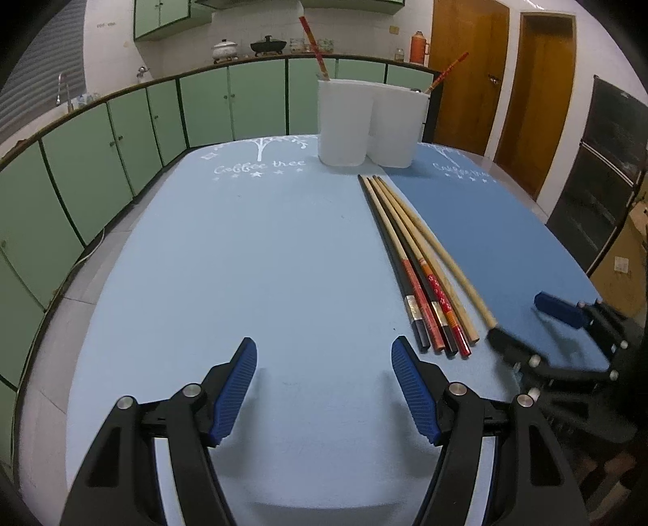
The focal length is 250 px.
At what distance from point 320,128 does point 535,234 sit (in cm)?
33.1

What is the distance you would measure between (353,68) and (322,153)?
1680mm

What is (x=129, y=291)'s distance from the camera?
16.3 centimetres

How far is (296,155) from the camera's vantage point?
0.341 m

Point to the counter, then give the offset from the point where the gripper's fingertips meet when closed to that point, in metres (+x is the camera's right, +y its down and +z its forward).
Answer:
(243, 263), offset (-0.063, -0.044, 0.058)

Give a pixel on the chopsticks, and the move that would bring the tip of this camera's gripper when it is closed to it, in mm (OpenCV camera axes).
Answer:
[417,263], offset (75, -44, 59)

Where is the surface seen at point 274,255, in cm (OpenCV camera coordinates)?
(-3.9, -1.6, 19.5)

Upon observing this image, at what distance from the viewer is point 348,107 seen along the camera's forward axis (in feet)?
0.840

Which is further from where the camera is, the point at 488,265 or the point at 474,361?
the point at 488,265

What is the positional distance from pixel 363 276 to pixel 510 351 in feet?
0.391

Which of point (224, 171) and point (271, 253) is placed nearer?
point (271, 253)

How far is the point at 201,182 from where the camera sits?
286 mm

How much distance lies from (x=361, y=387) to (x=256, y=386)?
58 mm

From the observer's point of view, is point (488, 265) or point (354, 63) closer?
point (488, 265)

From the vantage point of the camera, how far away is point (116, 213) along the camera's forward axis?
1.056 meters

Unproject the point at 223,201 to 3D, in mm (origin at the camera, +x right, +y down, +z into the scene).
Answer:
(-111, -82, 251)

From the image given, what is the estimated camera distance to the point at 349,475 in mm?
93

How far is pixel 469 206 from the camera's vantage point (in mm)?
271

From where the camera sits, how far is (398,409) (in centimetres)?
11.8
